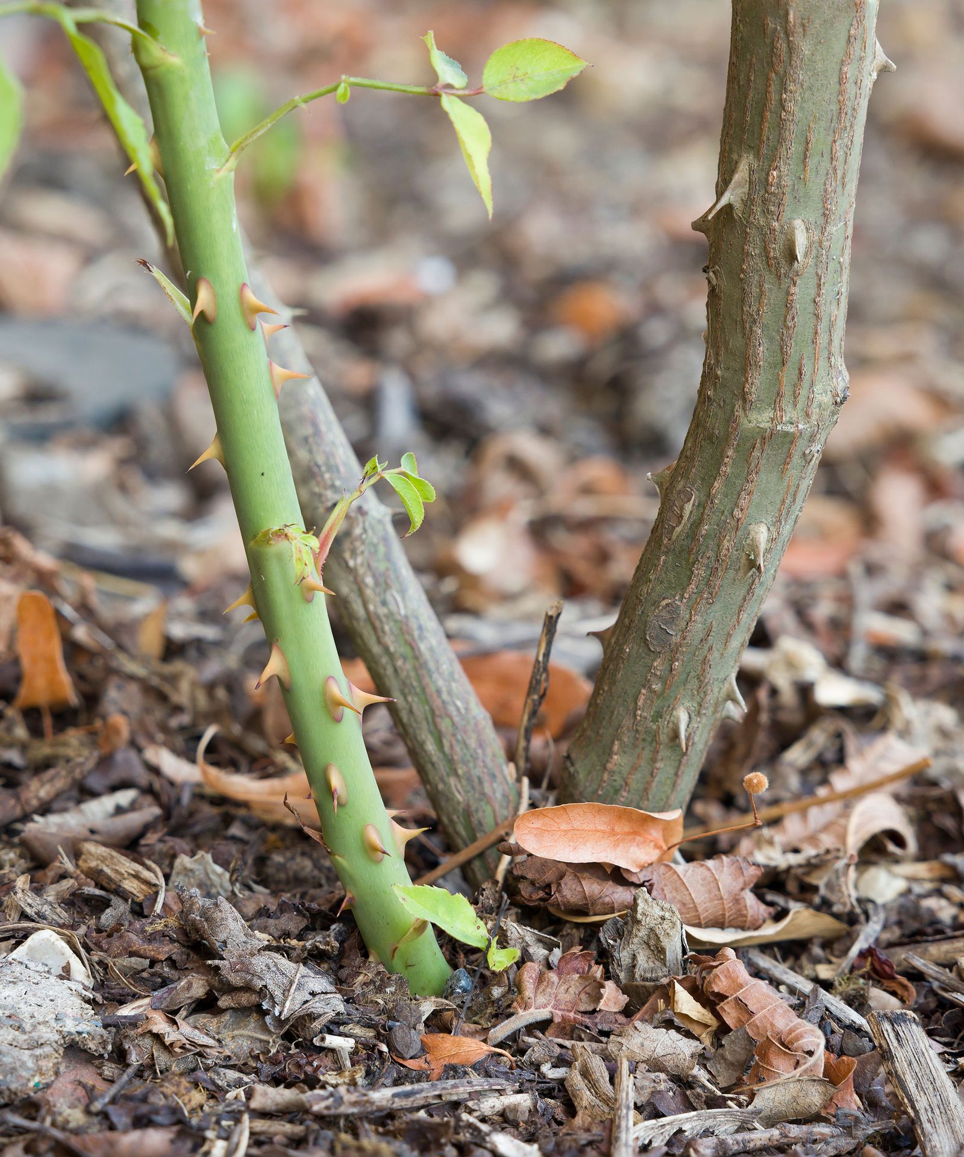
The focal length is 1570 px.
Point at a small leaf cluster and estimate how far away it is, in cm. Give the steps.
Location: (500, 84)
Edges: (458, 141), (549, 42)
Span in pixels = √((549 − 458)² + (141 − 42)²) = 134 px
True span ≈ 3.2 cm
Distance = focal length × true span / span in pixels = 1570 × 3.2 / 134 = 37.5 cm
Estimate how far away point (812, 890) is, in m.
0.540
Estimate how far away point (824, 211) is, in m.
0.412
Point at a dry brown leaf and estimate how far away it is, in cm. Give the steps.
Location: (599, 834)
Edges: (514, 831), (681, 837)
Span in pixels = √((681 − 514)² + (837 − 831)²) = 167 px
True span ≈ 5.1 cm
Distance = focal length × true span / span in pixels = 1570 × 5.1 / 167 = 47.9 cm
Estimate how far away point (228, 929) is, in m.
0.464
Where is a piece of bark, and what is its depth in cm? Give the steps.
Location: (370, 1098)
Edges: (250, 1105), (514, 1086)
Span in pixels = √((514 − 250)² + (1105 − 1086)²) = 265 px
True span ≈ 7.0 cm
Distance = focal length × true span / span in pixels = 1570 × 7.0 / 265 = 41.5 cm
